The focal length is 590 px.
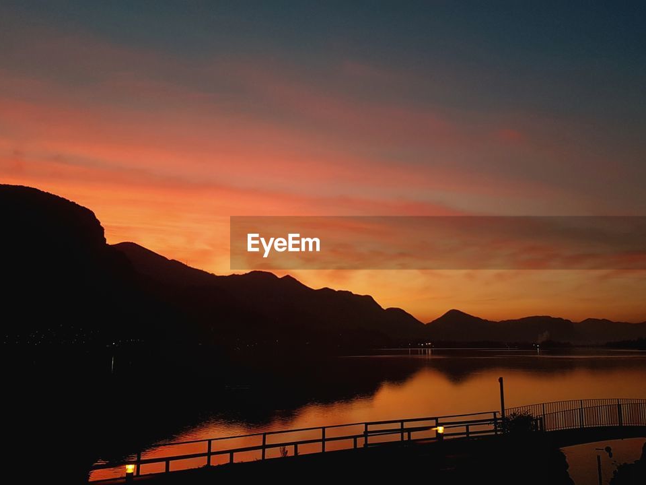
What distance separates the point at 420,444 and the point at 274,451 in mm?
33506

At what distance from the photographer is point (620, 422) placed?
130 feet

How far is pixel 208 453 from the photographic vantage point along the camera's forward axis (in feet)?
84.3

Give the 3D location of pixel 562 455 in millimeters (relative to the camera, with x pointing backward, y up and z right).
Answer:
(-38938, -14365, 16244)

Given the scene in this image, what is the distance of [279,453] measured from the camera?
59.0 metres

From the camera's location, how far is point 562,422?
6677 centimetres

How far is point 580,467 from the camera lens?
214 ft

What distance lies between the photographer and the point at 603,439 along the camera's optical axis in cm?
3734

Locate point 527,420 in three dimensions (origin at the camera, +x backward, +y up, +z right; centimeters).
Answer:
(-3906, -1203, 1382)

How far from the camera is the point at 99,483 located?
919 inches

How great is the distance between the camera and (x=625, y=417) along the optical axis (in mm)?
71709

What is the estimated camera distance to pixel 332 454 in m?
28.0

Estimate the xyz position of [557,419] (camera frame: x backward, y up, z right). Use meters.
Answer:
(-71.57, -21.95, 29.17)
